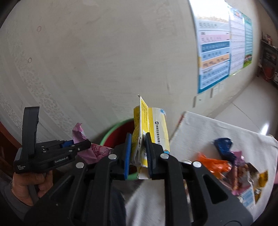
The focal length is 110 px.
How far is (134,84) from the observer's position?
0.392 meters

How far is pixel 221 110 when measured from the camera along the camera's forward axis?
808mm

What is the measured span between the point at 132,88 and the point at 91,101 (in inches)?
6.51

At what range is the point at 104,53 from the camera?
29.0 cm

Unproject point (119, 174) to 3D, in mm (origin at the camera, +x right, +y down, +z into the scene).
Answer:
(-13, 45, 62)

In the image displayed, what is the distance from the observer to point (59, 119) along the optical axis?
0.358 meters

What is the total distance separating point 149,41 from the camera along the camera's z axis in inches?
12.17

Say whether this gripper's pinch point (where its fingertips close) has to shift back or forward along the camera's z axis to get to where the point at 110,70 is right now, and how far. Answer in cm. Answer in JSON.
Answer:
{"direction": "forward", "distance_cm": 20.3}

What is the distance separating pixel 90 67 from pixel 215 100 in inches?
33.67

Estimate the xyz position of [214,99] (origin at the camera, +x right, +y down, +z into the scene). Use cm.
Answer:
(57.8, -7.2, 66.1)

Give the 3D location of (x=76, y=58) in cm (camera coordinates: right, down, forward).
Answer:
(-19.2, -15.6, 26.7)

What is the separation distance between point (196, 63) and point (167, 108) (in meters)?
0.272

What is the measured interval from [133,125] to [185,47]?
398 millimetres

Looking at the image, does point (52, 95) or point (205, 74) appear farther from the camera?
point (205, 74)

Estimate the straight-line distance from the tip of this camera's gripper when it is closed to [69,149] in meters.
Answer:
0.134

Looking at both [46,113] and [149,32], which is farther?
[46,113]

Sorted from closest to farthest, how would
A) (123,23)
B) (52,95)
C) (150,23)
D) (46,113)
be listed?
(123,23), (150,23), (52,95), (46,113)

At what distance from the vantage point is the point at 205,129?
0.337m

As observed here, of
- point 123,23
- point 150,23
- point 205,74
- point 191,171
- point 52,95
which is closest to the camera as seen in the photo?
point 191,171

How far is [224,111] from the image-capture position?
810mm

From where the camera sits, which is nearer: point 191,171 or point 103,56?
point 191,171

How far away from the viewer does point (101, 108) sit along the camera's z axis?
40.5 cm

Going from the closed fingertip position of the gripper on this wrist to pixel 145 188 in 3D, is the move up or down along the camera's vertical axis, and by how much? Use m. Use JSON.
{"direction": "down", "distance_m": 0.201}

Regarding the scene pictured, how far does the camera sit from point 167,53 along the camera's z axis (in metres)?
0.354

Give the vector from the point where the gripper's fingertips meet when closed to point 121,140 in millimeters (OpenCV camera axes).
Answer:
(-78, 113, 355)

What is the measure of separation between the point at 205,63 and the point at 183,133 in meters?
0.380

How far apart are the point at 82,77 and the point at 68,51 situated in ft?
0.342
